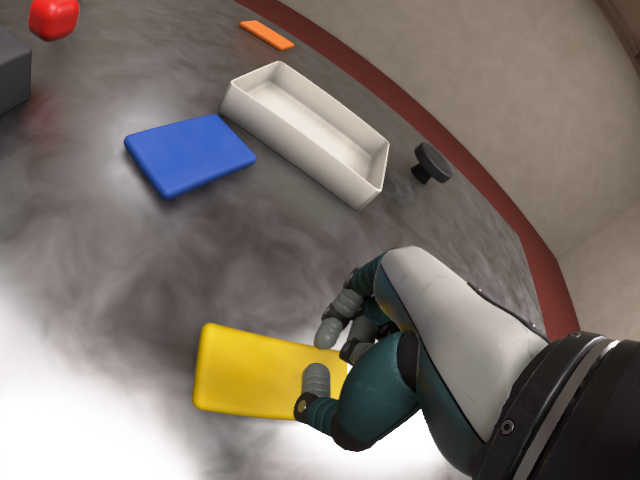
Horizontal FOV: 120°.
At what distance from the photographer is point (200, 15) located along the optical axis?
0.477 meters

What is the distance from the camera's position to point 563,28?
128.15 inches

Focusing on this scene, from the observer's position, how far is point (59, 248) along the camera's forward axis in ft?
0.520

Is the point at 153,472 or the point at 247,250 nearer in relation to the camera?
the point at 153,472

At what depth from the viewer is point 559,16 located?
314.6 centimetres

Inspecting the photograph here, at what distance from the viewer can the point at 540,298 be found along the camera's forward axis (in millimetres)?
3507

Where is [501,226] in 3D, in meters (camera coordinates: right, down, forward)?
(0.540, -0.040, 0.802)

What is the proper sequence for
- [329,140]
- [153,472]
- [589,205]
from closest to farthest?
[153,472], [329,140], [589,205]

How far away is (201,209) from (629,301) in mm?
7530

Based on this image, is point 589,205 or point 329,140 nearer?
point 329,140

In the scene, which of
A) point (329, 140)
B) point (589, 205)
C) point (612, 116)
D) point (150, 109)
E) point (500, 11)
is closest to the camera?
point (150, 109)

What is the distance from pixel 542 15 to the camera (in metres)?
3.280

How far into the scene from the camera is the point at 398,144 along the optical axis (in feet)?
2.034

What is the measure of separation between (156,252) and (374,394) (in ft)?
0.608

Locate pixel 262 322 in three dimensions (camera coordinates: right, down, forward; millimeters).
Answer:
(-44, 64, 227)

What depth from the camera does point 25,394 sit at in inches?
3.98

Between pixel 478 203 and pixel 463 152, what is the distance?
16.449 ft

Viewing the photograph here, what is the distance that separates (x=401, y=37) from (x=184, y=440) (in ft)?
19.193

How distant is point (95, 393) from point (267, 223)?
0.206 metres

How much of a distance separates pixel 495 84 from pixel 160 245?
609.2cm

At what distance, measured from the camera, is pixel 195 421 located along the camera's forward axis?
158mm

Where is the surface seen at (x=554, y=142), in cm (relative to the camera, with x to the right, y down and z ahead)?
(472.9, -196.6, 468.9)
